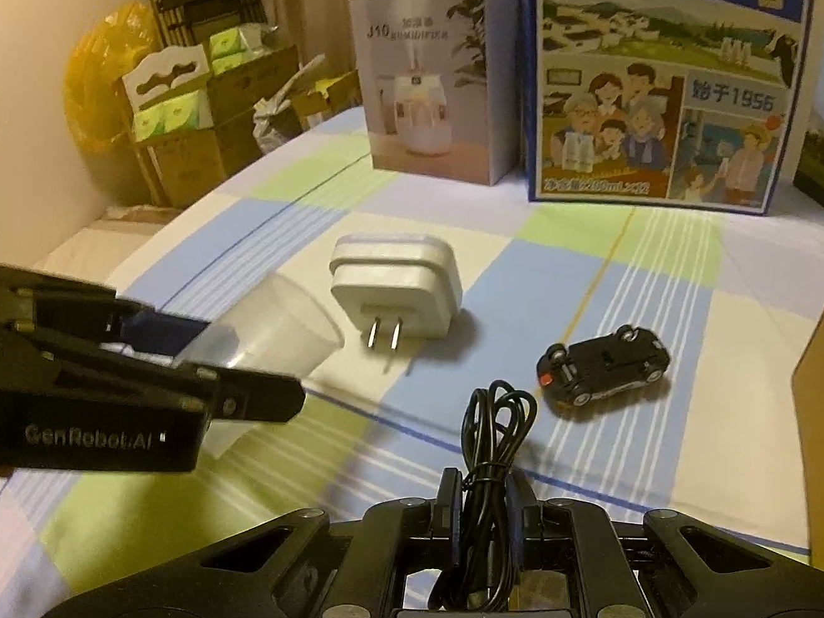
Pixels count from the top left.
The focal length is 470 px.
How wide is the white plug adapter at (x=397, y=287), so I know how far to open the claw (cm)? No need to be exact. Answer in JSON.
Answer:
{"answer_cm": 7}
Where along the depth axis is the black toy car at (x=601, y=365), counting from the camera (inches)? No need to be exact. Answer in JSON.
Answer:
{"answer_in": 9}
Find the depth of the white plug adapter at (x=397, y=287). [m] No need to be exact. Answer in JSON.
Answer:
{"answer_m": 0.21}
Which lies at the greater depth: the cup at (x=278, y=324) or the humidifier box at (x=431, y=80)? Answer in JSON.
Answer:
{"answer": "humidifier box"}
